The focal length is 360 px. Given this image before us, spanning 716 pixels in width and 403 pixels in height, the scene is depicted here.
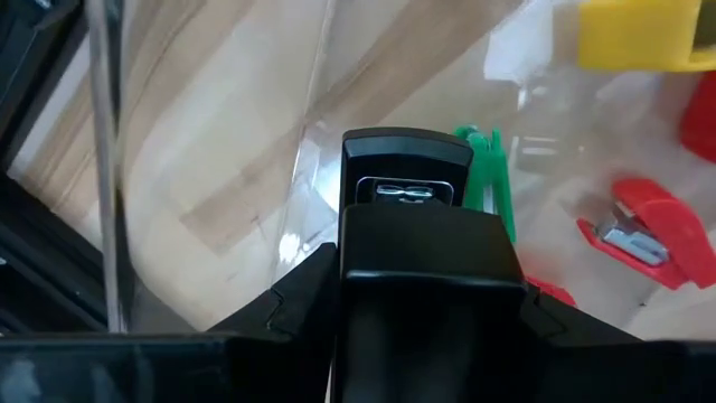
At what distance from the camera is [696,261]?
11.3 centimetres

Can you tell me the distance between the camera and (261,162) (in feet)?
0.477

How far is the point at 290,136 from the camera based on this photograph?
0.138 metres

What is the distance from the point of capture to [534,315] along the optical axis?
0.214 ft

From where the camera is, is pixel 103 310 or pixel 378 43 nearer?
pixel 378 43

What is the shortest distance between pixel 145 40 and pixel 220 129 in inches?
1.58

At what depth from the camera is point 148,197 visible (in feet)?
0.532

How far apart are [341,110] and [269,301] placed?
0.267 ft

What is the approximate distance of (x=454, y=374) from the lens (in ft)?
0.230

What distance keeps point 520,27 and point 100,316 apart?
0.216 metres

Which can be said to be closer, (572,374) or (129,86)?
(572,374)

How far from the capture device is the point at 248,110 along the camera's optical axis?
13.7 cm

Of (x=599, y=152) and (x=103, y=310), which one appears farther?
(x=103, y=310)

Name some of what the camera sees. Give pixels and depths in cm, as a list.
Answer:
- black stapler [405,185]: 8.8 cm

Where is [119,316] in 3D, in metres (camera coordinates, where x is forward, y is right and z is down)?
(0.179, -0.121, 0.056)

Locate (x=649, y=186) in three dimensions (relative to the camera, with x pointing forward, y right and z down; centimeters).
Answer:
(11.9, 9.6, -0.6)

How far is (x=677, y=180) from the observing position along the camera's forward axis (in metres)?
0.122

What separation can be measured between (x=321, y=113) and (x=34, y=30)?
98 millimetres
